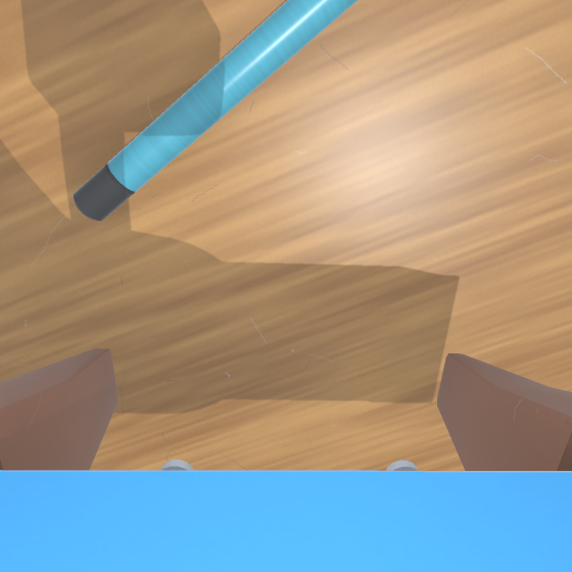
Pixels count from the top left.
Q1. Give the depth of the pen located at (206, 102) relative to the camera. I need it in inches.
A1. About 3.6 inches.

Q2. Give the depth of the spot at (173, 139) relative to the camera. I need it in inches.
A2. I'd estimate 3.8 inches.

Q3. Between the spot at (155, 382) and the pen located at (206, 102), what's the distance in inches?
A3. They're about 3.5 inches apart.

Q4. How much distance separates the camera from the spot at (334, 41) in inches?
A4. Roughly 3.8 inches.

